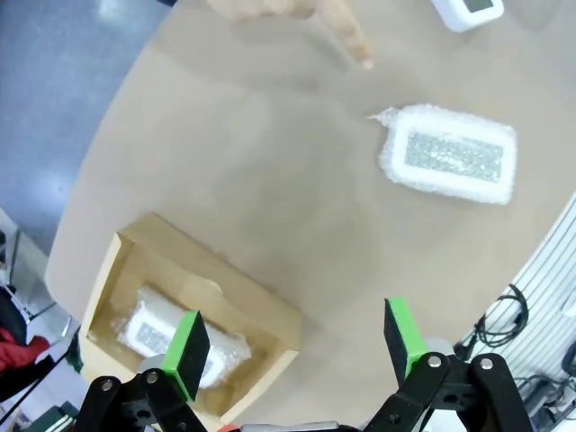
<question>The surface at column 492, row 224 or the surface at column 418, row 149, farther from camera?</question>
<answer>the surface at column 492, row 224</answer>
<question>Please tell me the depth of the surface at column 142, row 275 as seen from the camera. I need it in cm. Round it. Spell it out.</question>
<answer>forty-three centimetres</answer>
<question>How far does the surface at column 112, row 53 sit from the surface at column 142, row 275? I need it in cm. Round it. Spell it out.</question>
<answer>one hundred twenty-nine centimetres</answer>
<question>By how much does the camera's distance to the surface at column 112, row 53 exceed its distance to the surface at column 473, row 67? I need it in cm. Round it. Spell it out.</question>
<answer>eighty-seven centimetres</answer>
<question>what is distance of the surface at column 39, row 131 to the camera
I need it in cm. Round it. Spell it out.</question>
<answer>one hundred thirty-one centimetres</answer>
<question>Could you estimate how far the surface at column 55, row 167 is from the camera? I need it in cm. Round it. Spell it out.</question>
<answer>one hundred thirty-six centimetres</answer>
